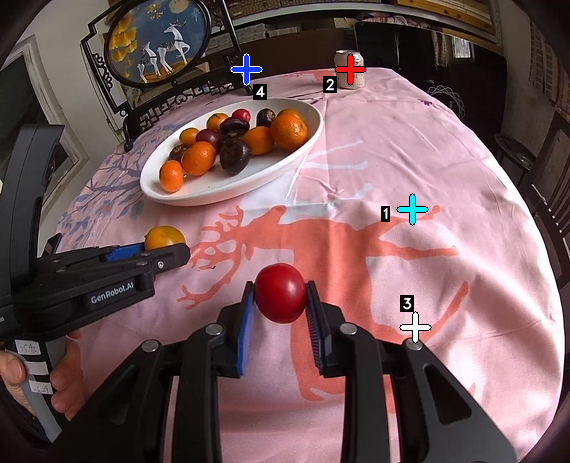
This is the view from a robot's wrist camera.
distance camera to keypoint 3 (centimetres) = 11
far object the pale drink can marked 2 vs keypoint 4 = keypoint 4
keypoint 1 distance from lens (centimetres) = 17
